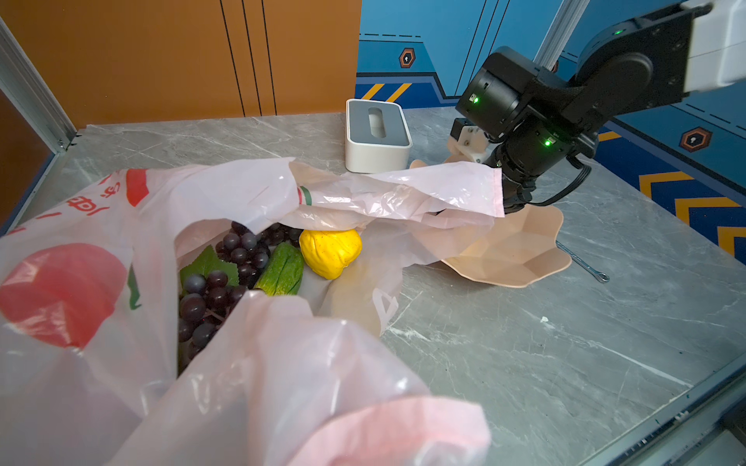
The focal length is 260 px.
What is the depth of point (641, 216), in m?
0.546
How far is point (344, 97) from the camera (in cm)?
67.5
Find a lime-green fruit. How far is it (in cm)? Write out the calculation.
Pixel: (283, 270)
Endpoints: (268, 263), (300, 281)
Size in pixels = sqrt((300 - 268)**2 + (281 - 263)**2) = 37 px
Physical size ~ 4.0 cm
Depth = focal length * physical size / size in pixels = 260 * 4.0 / 37 = 28.1 cm
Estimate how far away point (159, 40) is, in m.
0.478
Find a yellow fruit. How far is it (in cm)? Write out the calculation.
Pixel: (331, 252)
Endpoints: (302, 255), (360, 254)
Size in pixels = sqrt((360 - 302)**2 + (255 - 254)**2) = 58 px
Physical size ~ 6.9 cm
Depth = focal length * physical size / size in pixels = 260 * 6.9 / 58 = 30.9 cm
